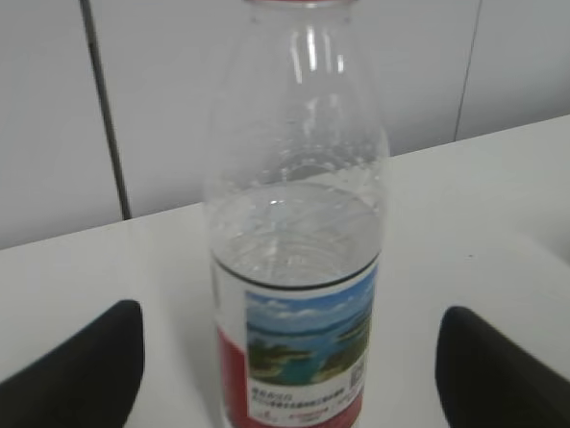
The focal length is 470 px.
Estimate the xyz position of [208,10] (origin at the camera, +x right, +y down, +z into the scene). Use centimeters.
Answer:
(-6.2, -16.4, 37.9)

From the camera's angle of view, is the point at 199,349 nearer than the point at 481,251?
Yes

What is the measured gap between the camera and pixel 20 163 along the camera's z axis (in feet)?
1.233

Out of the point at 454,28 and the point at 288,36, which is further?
the point at 454,28

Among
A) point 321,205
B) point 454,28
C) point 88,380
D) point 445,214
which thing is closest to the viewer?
point 88,380

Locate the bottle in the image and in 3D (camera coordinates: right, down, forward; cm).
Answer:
(295, 225), at (0.3, 0.4, 14.6)

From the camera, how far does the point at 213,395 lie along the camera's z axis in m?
0.263

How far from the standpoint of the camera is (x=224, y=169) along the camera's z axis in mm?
456

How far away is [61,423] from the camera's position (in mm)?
81

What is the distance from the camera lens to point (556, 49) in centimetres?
56.7

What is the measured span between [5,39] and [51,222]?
15.1 centimetres

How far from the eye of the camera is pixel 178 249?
37.9 cm

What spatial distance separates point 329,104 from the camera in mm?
472

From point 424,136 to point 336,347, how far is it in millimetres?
428

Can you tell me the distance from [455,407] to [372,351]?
0.588 feet

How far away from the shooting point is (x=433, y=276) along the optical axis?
1.123 feet

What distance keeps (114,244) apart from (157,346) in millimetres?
123

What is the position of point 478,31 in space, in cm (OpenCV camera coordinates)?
(20.6, -19.5, 50.3)
